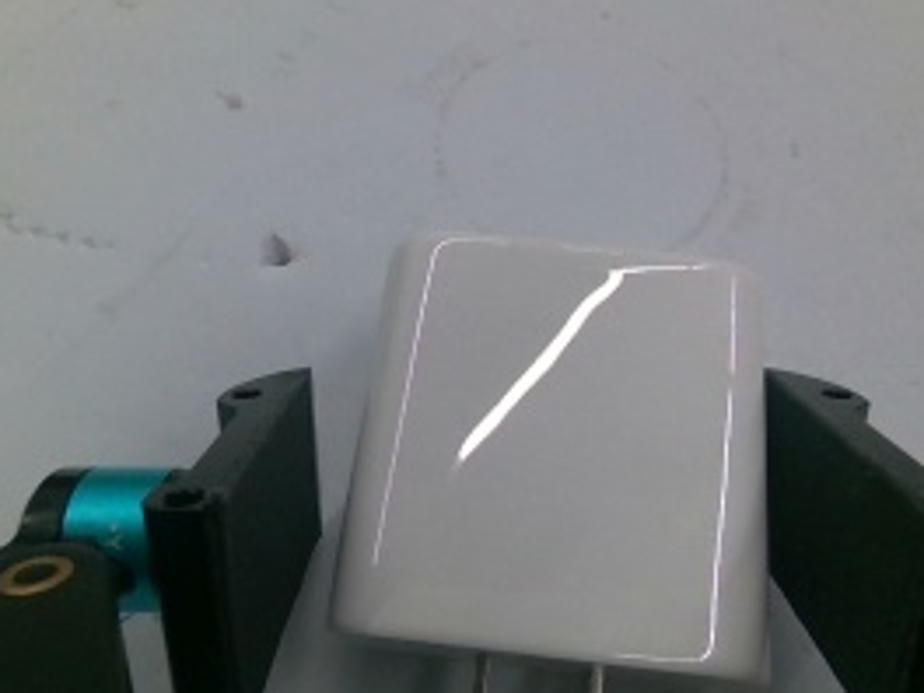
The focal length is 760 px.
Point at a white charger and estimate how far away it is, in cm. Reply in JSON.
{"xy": [554, 533], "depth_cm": 7.4}
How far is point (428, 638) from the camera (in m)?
0.07
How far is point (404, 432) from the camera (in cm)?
7.8
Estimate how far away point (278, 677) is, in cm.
10.0
